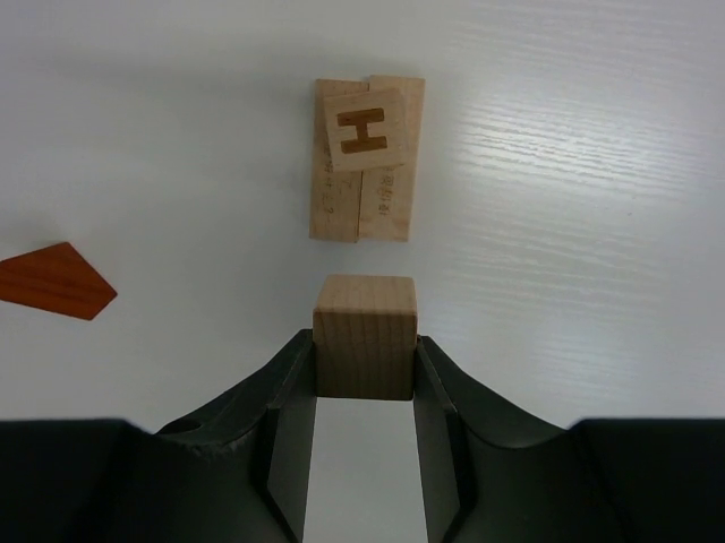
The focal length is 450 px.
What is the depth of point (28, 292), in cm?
23.6
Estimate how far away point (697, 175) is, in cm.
20.3
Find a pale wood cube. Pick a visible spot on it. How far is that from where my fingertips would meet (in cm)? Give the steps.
Where the fingertips would meet: pixel (362, 341), depth ≈ 14.9 cm
Pale wood cube: pixel (366, 313), depth ≈ 12.3 cm
Ahead = object depth - fingertip depth = 12.3 - 14.9 = -2.6 cm
Right of the fingertips ≈ 0.2 cm
Down from the fingertips ≈ -1.1 cm
Distance = √(ahead² + right² + down²) = √((-2.6)² + 0.2² + (-1.1)²) = 2.8 cm
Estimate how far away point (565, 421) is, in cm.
24.9
